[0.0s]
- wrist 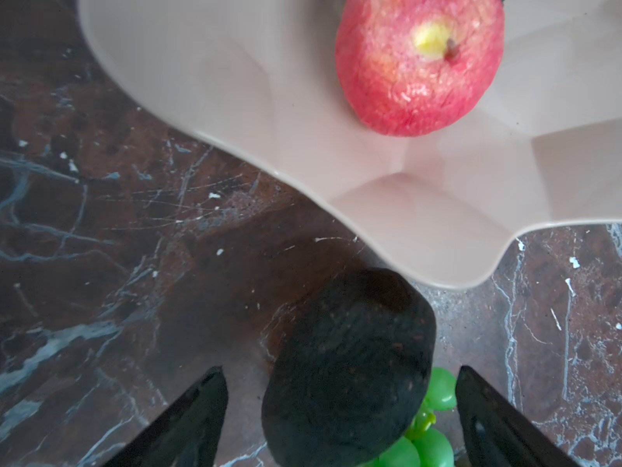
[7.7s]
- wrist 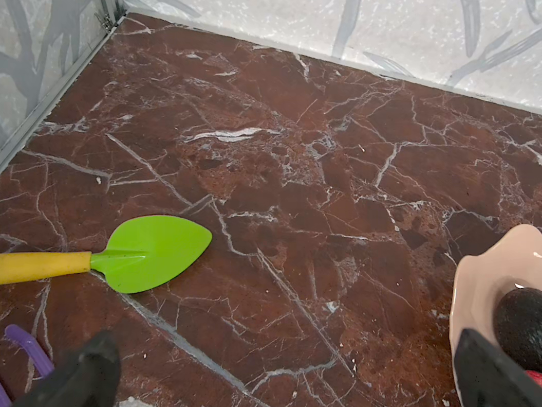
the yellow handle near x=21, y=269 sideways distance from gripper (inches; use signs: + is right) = -8.9
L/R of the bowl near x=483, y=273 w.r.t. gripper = right
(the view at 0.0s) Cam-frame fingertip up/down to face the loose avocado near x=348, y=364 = up
